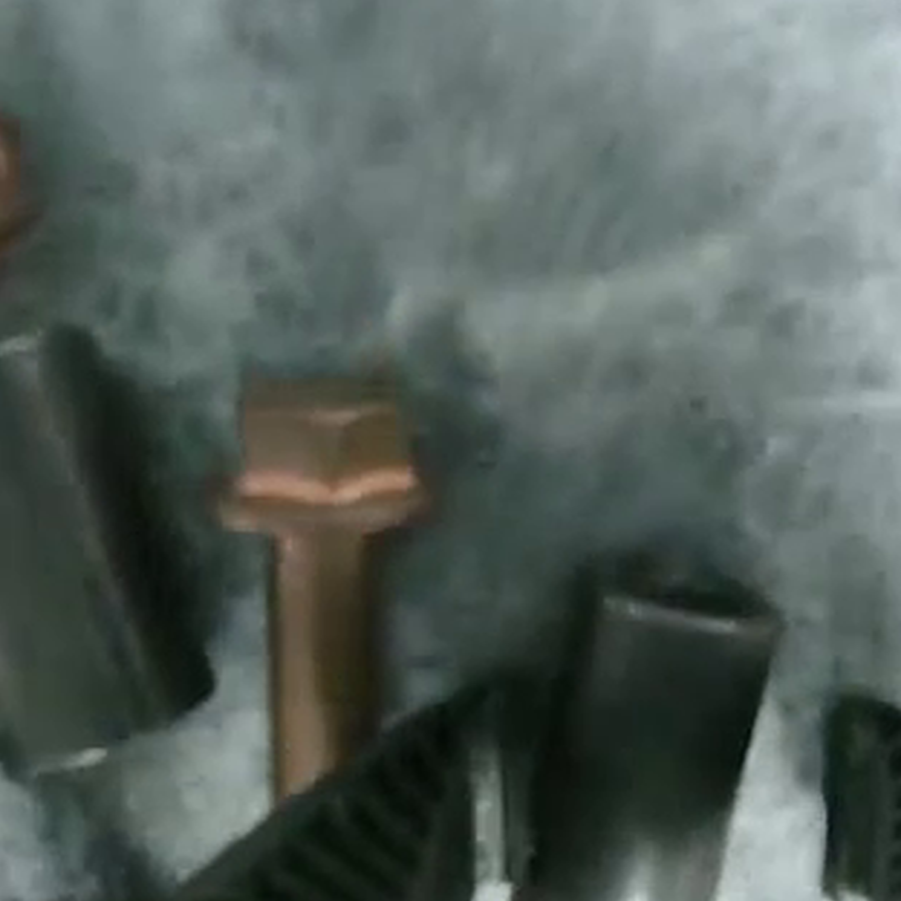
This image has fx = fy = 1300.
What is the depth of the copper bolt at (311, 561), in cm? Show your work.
Real span ≈ 3.3 cm
Endpoints: (271, 770), (347, 382)
Apparent span = √((347 - 271)² + (770 - 382)²) = 395 px
Depth = focal length × real span / apparent span = 1300 × 3.3 / 395 = 10.9 cm
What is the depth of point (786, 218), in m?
0.107
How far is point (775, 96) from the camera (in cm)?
10.6
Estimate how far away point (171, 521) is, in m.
0.113
